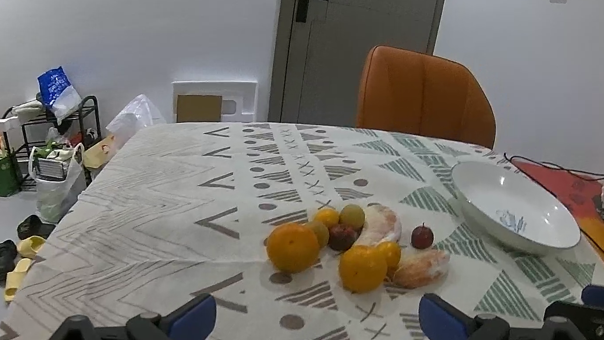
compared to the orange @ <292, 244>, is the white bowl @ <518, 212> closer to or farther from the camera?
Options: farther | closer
farther

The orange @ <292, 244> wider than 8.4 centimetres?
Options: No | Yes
No

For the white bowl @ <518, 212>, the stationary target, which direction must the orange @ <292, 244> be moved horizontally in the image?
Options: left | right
right

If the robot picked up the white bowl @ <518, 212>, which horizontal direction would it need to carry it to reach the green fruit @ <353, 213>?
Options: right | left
left

